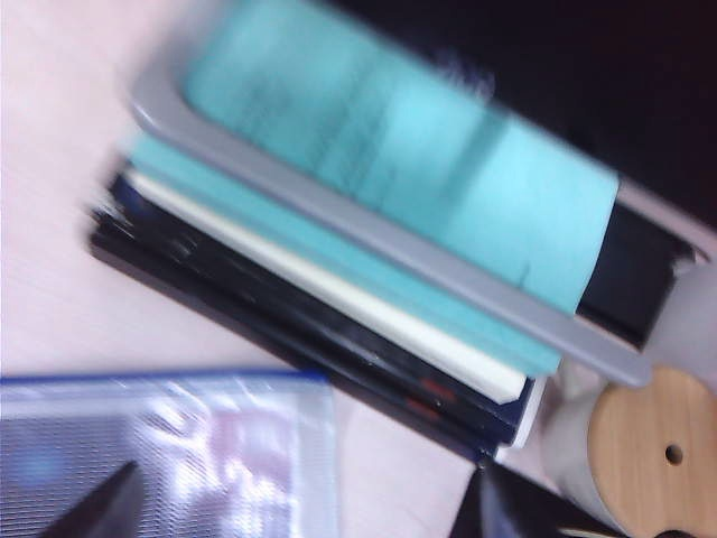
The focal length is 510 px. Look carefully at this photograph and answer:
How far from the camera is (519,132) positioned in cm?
31.3

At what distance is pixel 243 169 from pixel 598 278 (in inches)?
11.44

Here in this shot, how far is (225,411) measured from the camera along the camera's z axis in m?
0.327

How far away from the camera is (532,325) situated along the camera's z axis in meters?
0.280

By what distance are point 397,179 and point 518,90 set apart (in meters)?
0.100

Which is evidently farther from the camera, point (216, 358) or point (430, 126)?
point (216, 358)

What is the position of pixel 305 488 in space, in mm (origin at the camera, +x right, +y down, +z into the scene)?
(-38, 141, 326)

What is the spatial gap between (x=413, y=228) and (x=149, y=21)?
0.864ft

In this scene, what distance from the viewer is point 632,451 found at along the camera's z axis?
0.984ft

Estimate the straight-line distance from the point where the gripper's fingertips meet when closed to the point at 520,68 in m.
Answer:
0.158

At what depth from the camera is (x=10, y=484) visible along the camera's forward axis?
28.9cm

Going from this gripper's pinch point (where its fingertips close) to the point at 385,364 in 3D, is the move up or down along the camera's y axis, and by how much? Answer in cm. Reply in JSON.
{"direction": "down", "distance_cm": 2.3}

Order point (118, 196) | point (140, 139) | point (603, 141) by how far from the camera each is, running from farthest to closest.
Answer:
point (118, 196) → point (140, 139) → point (603, 141)

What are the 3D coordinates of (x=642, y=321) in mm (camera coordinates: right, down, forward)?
(219, 42, 404)

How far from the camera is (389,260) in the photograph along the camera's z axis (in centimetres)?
27.3

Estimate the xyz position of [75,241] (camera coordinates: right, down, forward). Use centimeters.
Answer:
(-18.6, -1.7, 33.0)

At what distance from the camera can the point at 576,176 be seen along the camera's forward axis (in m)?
0.315

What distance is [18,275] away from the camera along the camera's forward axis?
31.7 cm

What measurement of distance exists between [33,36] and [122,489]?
38.3 centimetres

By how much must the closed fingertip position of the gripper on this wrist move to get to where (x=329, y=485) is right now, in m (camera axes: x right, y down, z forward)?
(-0.014, 0.104, 0.235)

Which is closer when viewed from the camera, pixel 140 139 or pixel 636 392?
pixel 140 139

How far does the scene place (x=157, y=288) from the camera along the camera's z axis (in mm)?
330

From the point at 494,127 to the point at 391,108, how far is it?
0.065 meters

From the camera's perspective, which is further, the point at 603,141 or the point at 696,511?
the point at 696,511

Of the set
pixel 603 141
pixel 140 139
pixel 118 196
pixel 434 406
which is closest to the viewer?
pixel 603 141

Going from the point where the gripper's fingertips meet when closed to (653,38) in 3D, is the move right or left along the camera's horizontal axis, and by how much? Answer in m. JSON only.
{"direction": "right", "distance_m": 0.097}

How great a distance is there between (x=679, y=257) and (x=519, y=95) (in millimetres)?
310
